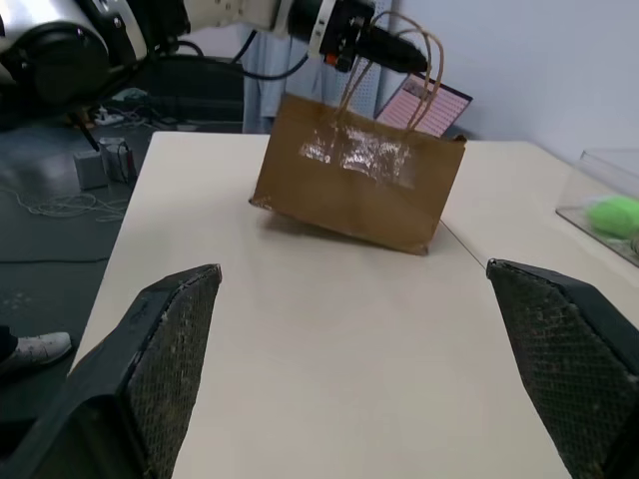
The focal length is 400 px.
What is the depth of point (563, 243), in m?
0.479
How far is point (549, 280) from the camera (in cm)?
7.7
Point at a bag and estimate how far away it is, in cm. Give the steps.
Pixel: (351, 175)
Edges: (286, 97), (462, 156)
Apparent size = sqrt((462 - 286)^2 + (156 - 97)^2) = 186 px
Actual size ≈ 19.1 cm
Distance = focal length * actual size / apparent size = 400 * 19.1 / 186 = 41.1 cm
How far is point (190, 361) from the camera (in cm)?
8.1
